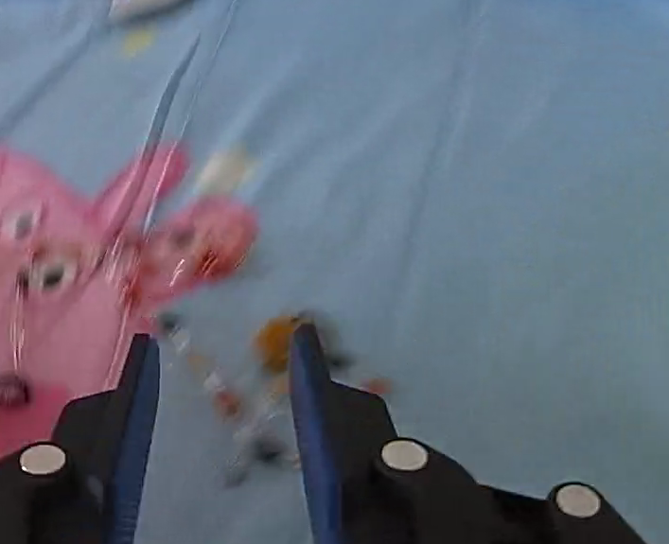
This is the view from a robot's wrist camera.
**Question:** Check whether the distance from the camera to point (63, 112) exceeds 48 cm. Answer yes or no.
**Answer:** No.

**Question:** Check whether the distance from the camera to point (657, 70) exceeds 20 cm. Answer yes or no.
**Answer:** Yes.

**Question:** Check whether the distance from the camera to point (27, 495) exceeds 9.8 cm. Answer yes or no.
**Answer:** No.

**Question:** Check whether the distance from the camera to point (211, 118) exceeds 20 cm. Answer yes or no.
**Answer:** Yes.

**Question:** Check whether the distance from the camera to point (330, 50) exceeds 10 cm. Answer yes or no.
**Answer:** Yes.

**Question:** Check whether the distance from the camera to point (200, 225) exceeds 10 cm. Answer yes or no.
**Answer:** Yes.

